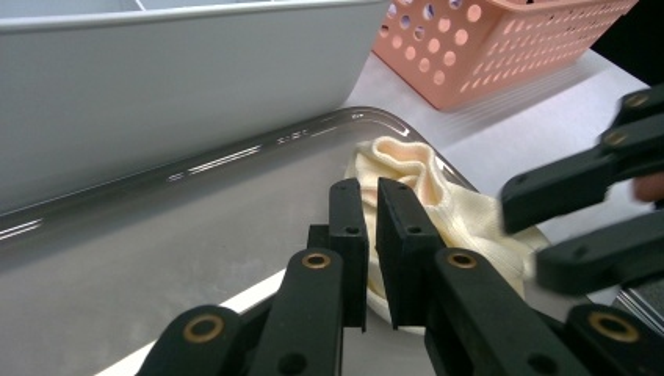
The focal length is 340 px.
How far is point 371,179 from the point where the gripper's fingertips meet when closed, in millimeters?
33

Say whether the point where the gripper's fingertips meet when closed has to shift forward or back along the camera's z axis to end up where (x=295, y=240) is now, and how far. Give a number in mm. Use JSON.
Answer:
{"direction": "forward", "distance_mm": 40}

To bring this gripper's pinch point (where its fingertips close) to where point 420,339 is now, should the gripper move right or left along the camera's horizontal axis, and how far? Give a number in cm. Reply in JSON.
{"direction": "right", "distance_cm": 2.6}

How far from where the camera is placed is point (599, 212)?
0.224 metres

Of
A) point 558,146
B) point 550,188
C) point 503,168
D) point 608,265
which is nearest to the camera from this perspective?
point 608,265

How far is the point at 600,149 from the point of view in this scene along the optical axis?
0.403 ft

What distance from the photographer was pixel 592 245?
0.098 metres

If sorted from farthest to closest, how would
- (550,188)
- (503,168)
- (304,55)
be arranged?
(503,168) > (304,55) > (550,188)

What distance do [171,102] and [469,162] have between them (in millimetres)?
179

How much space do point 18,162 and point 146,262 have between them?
53 millimetres

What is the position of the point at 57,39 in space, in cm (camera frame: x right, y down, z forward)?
(-7.4, -4.0, 9.1)

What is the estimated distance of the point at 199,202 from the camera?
152 millimetres

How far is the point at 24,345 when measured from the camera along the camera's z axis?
10.6 centimetres

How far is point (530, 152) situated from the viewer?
9.77 inches

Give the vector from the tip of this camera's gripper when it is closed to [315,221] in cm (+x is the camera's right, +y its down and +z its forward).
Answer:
(-1.8, 1.0, 4.9)

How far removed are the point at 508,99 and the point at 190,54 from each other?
0.872 feet

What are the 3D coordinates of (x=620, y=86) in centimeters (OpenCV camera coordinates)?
(32.3, -11.2, 37.5)

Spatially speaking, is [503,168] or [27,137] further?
[503,168]

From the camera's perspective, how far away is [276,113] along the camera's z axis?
0.176 metres

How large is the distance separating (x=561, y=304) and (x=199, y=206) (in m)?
0.181

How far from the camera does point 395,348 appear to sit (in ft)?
0.440

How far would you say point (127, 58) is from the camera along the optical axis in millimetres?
106

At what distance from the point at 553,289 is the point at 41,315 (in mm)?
166

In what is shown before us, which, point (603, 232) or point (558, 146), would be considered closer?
point (603, 232)

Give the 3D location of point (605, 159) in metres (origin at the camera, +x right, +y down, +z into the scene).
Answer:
(0.096, -0.010, 0.118)

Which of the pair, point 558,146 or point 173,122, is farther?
point 558,146

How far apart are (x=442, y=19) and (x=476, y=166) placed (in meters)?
0.098
